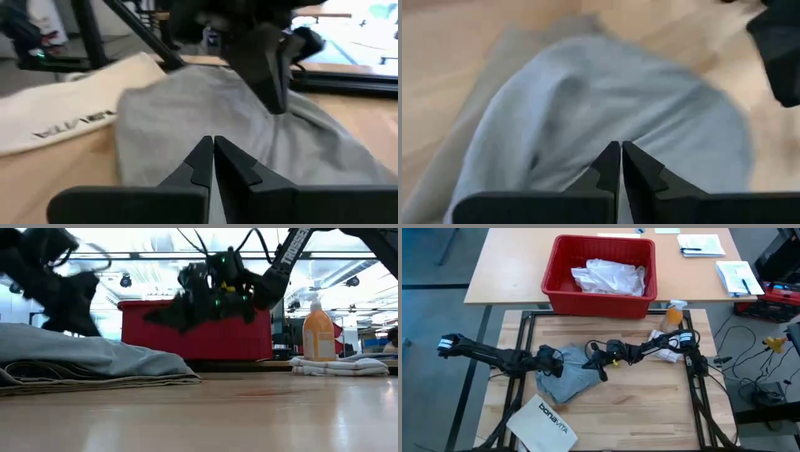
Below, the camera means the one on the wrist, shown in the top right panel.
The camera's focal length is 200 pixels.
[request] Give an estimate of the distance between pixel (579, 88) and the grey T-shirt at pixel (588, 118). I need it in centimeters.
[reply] approx. 3.1cm
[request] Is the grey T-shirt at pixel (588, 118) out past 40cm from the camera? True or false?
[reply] false
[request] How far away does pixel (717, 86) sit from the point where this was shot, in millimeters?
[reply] approx. 290mm
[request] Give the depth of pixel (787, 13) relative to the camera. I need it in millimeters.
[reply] approx. 143mm
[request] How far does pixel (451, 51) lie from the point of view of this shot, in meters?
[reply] approx. 0.171m
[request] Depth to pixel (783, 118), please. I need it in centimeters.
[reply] approx. 32.6cm
